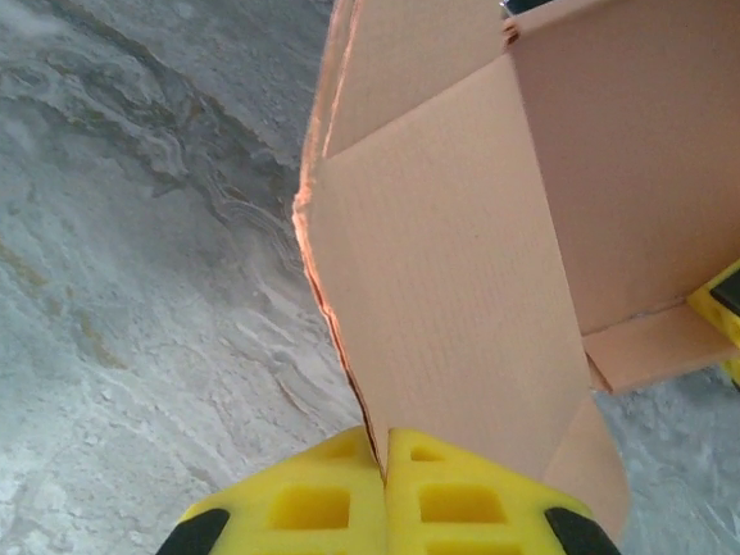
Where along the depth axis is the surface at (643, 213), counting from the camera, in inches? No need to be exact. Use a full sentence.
The surface at (643, 213) has a depth from the camera of 8 in.
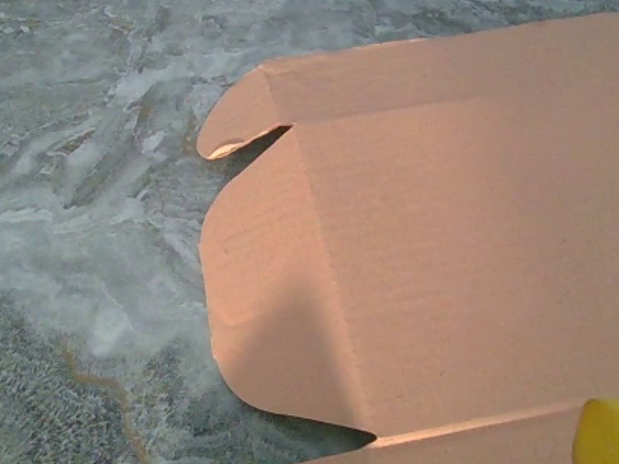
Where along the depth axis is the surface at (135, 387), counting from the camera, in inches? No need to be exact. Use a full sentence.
The surface at (135, 387) has a depth from the camera of 6 in.
